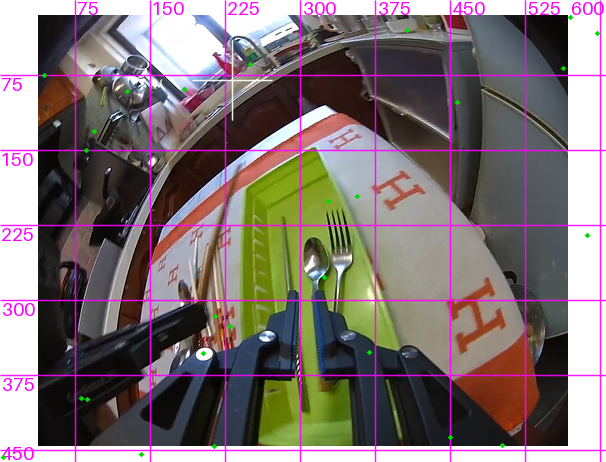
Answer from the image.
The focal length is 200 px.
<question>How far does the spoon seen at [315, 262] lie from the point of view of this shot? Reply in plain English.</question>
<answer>The range from the camera to the spoon seen at [315, 262] is 194 millimetres.</answer>
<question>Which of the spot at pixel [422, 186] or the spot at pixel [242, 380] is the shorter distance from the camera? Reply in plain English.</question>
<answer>Comparing the spot at pixel [422, 186] and the spot at pixel [242, 380], the smaller distance from the camera belongs to the spot at pixel [242, 380].</answer>
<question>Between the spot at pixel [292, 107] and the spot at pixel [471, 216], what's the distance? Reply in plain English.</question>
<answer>The Euclidean distance from the spot at pixel [292, 107] to the spot at pixel [471, 216] measures 918 millimetres.</answer>
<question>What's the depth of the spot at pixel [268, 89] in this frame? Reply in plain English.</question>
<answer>The photo places the spot at pixel [268, 89] at a depth of 731 millimetres.</answer>
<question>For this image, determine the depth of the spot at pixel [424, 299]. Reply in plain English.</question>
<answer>In this image, the depth of the spot at pixel [424, 299] is roughly 139 millimetres.</answer>
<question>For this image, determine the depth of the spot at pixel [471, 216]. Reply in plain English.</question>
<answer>The distance from the camera to the spot at pixel [471, 216] is 557 millimetres.</answer>
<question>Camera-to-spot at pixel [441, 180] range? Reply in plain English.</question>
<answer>The camera's distance to the spot at pixel [441, 180] comes out to 658 millimetres.</answer>
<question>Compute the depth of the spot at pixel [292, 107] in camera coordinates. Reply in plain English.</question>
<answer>The z-distance from the camera to the spot at pixel [292, 107] is 823 millimetres.</answer>
